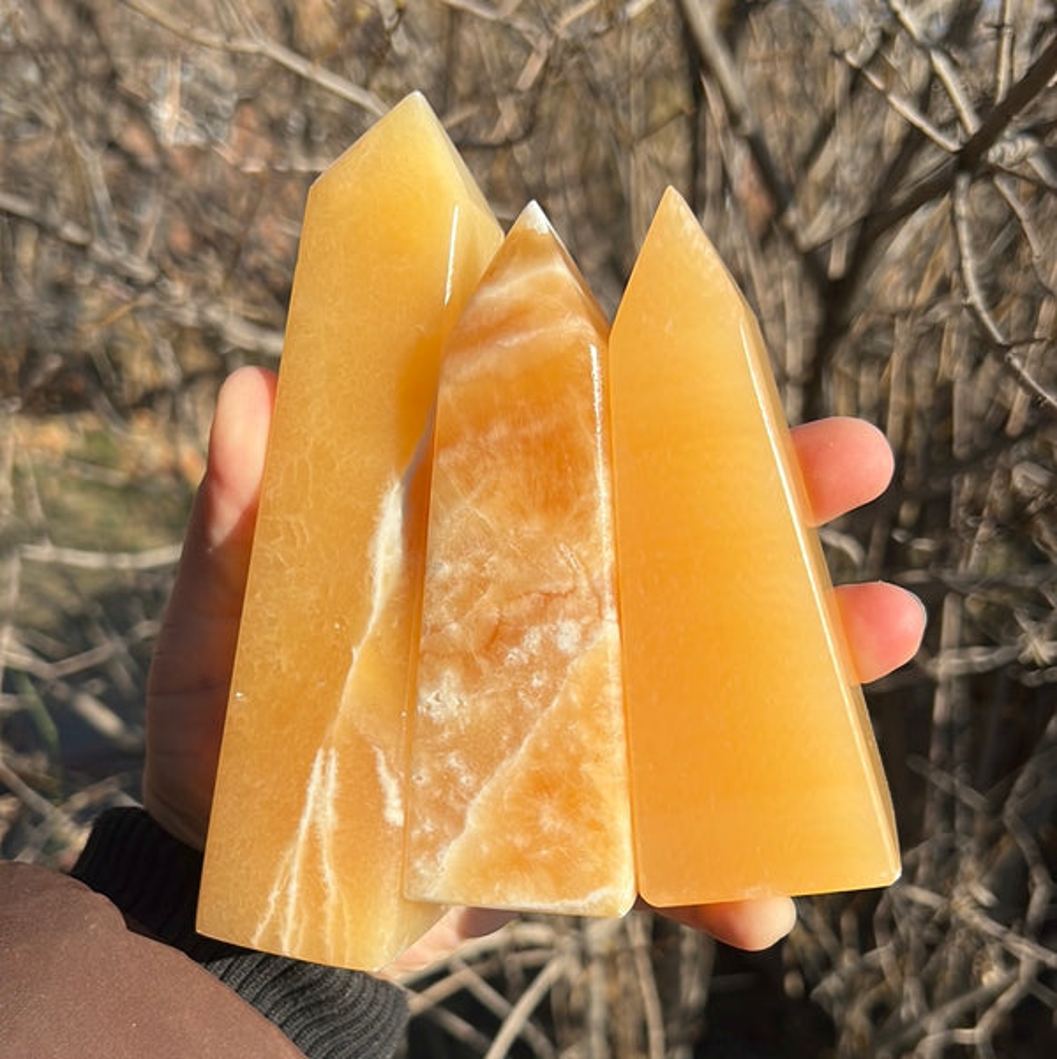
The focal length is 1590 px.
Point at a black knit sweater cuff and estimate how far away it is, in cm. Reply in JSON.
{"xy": [251, 975], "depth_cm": 31.3}
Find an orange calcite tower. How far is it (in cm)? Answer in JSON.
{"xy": [341, 562], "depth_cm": 29.5}
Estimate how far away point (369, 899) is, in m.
0.286
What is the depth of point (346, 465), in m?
0.297
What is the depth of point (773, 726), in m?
0.275
